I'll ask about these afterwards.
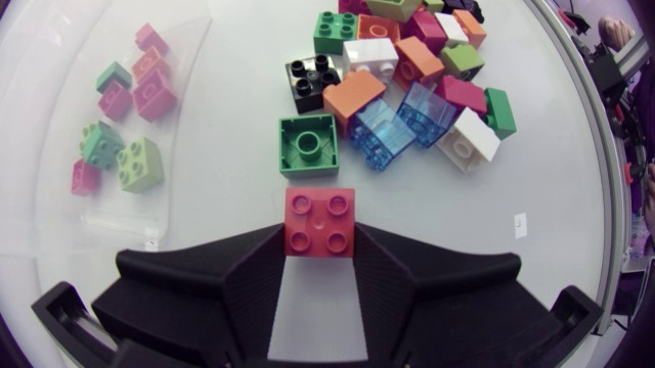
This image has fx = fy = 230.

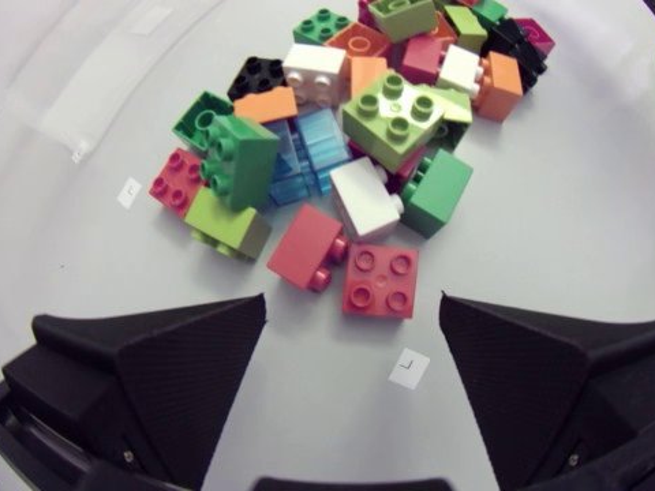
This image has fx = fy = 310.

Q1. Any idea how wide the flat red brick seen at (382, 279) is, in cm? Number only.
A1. 3.1

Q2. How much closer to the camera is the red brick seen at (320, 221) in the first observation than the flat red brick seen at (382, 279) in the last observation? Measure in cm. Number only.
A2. 2.7

